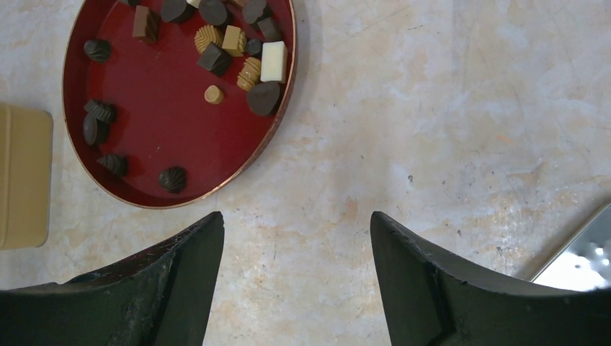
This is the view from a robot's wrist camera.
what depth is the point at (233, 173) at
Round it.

31 cm

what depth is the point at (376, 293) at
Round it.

26 cm

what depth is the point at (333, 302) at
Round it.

27 cm

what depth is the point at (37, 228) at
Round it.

39 cm

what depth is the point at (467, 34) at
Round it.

25 cm

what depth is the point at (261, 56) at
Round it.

30 cm

